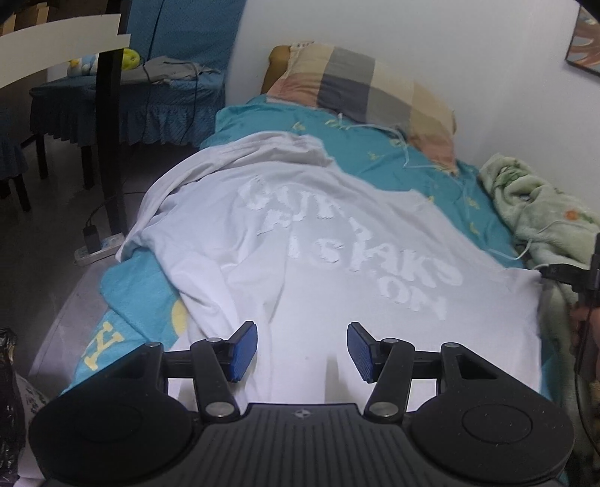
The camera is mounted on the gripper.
Question: In terms of depth, which comes first from the camera: the white printed t-shirt at [338, 270] or the teal sheet at [139, 285]?
Answer: the teal sheet

Question: Using depth, how far is the white printed t-shirt at [338, 270] from the teal sheet at [139, 285]?
Answer: around 20.5 cm

Question: Find the difference in distance from the camera, the spot at pixel [299, 84] versus the spot at pixel [133, 101].
Answer: around 14.2 cm

Question: Work out how far the spot at pixel [207, 175] is from the camera's viewpoint.
Answer: around 36.7 cm

